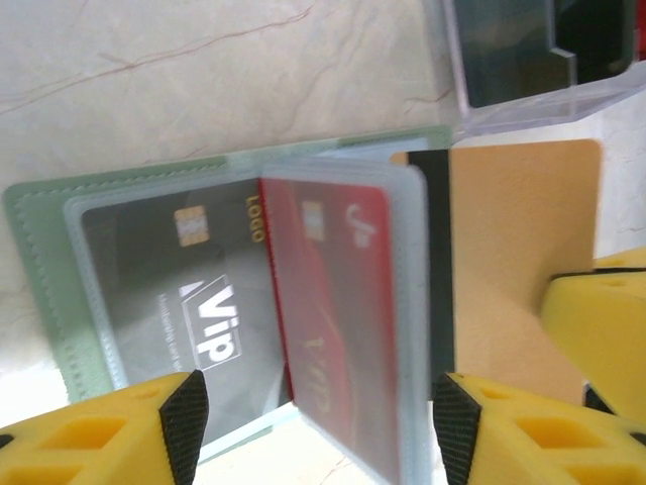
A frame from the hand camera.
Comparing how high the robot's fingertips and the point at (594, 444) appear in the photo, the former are higher.
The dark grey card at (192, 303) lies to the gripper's left.
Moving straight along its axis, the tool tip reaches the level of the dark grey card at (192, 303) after 35 mm.
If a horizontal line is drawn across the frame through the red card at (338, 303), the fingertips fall below it.
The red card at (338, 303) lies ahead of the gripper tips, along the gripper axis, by 26 mm.
